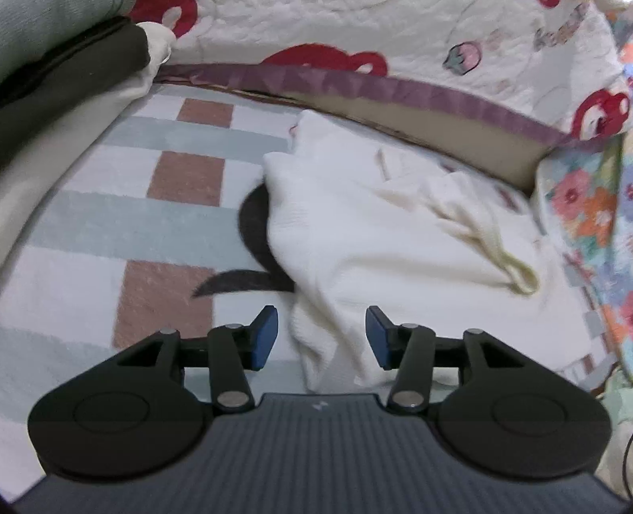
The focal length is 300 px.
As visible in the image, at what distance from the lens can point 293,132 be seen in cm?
38.0

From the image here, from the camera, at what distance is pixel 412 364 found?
7.7cm

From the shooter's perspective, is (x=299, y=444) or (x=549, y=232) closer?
(x=299, y=444)

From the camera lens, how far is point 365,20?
31.0 cm

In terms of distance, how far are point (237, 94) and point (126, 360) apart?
420 mm

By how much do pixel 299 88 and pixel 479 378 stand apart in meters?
0.463

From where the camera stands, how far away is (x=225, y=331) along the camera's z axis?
10.0 cm

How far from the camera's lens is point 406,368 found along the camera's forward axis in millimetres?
75

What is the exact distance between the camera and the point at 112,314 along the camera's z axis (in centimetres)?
17.1

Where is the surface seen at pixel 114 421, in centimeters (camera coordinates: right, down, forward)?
(-4.4, 3.6, 4.7)

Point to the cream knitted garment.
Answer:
(395,235)

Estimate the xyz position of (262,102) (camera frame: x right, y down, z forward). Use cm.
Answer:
(-8.1, -23.0, 39.9)

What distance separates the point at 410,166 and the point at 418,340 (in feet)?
1.268

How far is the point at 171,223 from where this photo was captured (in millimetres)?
231

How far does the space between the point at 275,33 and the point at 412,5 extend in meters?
0.197

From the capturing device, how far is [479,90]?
0.419m

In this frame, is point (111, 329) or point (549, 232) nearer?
point (111, 329)

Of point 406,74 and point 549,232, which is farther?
point 549,232
